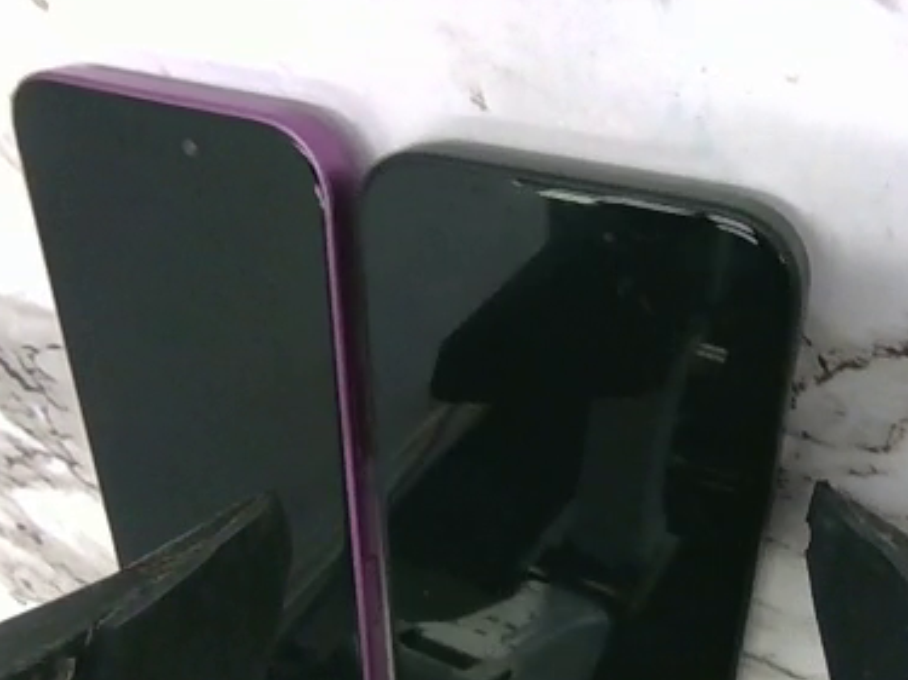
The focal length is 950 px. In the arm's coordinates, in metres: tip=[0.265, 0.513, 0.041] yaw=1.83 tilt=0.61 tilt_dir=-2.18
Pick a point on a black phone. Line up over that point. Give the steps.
Black phone: pixel (579, 509)
Going straight down, the gripper lands at: (577, 484)
Error right in the picture ≈ 0.001 m
Error up in the picture ≈ -0.005 m
Picture right, in the arm's axes = (cos(yaw), sin(yaw)) = (cos(1.83), sin(1.83)) = (-0.256, 0.967)
Picture up, in the arm's axes = (-sin(yaw), cos(yaw)) = (-0.967, -0.256)
Move = error right · picture right + error up · picture up = 0.001 · (-0.256, 0.967) + (-0.005) · (-0.967, -0.256) = (0.005, 0.002) m
Target = tip + move = (0.265, 0.513) + (0.005, 0.002) = (0.270, 0.515) m
Length of the move = √(0.005² + 0.002²) = 0.005 m
Lined up before the move (within 0.02 m)? 0.005 < 0.02, so yes
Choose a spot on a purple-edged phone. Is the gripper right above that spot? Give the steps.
Purple-edged phone: pixel (192, 388)
Going straight down, the gripper lands at: (577, 484)
Error right in the picture ≈ -0.080 m
Error up in the picture ≈ 0.005 m
Picture right, in the arm's axes = (cos(yaw), sin(yaw)) = (cos(1.83), sin(1.83)) = (-0.256, 0.967)
Picture up, in the arm's axes = (-sin(yaw), cos(yaw)) = (-0.967, -0.256)
Move = error right · picture right + error up · picture up = -0.080 · (-0.256, 0.967) + 0.005 · (-0.967, -0.256) = (0.016, -0.079) m
Target = tip + move = (0.265, 0.513) + (0.016, -0.079) = (0.281, 0.434) m
Length of the move = √(0.016² + (-0.079)²) = 0.081 m
Lined up (within 0.02 m)? 0.081 ≥ 0.02, so no
